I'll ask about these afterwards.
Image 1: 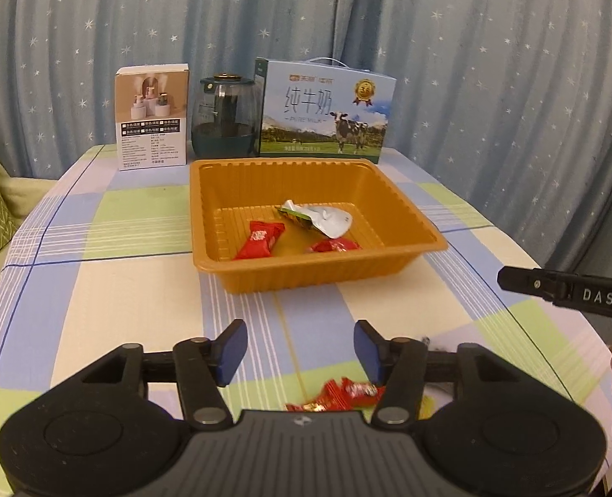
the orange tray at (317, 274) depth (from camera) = 318 mm.
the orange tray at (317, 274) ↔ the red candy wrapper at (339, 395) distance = 131 mm.
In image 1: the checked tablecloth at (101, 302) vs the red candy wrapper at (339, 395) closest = The red candy wrapper.
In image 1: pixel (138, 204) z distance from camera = 414 mm.
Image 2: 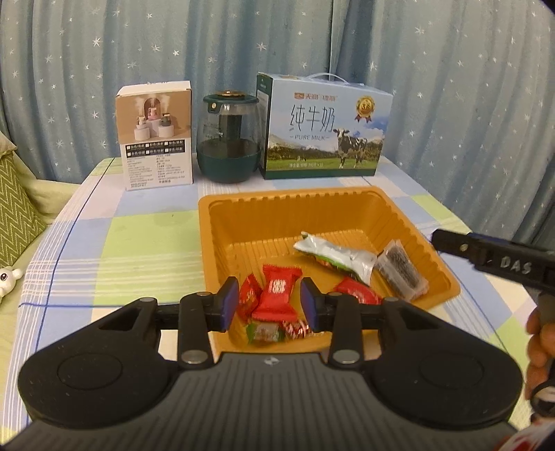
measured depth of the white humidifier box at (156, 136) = 404 mm.
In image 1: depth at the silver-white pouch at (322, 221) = 373 mm.
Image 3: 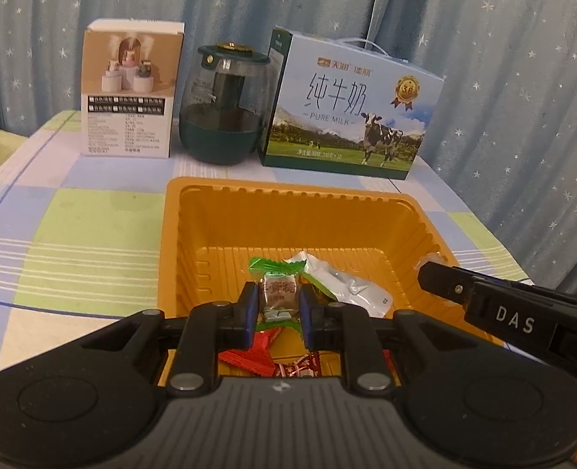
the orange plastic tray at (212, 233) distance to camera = 307 mm.
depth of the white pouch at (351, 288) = 276 mm.
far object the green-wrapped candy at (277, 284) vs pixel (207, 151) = Pixel (207, 151).
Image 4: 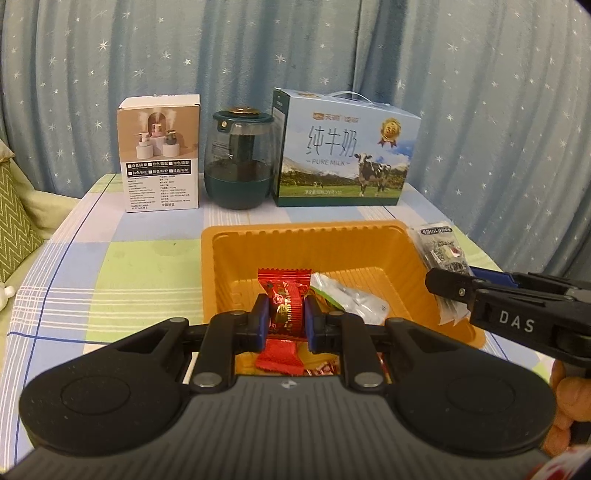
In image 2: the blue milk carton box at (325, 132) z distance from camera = 487 mm.
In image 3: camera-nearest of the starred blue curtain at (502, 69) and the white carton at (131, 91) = The white carton.
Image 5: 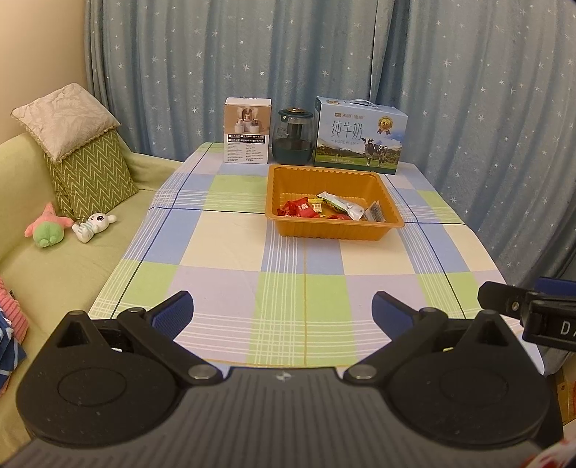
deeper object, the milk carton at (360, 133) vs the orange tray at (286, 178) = The milk carton.
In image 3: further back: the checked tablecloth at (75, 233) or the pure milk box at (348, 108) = The pure milk box.
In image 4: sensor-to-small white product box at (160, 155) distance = 393 mm.
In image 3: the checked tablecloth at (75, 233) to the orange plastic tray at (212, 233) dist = 149 mm.
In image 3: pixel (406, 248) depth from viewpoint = 343 mm.
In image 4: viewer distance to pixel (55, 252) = 310 mm.
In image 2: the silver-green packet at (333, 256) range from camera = 316 mm.
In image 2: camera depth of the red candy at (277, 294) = 264 mm.
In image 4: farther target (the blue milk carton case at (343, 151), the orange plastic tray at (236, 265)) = The blue milk carton case.
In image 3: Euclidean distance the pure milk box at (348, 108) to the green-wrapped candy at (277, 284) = 375 mm.
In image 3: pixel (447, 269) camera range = 163 mm.
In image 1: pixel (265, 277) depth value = 295 mm.
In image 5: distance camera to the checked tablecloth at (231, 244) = 514 mm.
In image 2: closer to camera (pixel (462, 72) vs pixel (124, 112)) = Pixel (124, 112).
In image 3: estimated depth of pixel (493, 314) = 107 mm.
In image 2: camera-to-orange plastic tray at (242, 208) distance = 329 mm.
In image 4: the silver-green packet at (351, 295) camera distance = 302 mm.
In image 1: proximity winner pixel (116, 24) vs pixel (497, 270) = Pixel (497, 270).
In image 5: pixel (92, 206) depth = 1001 mm.
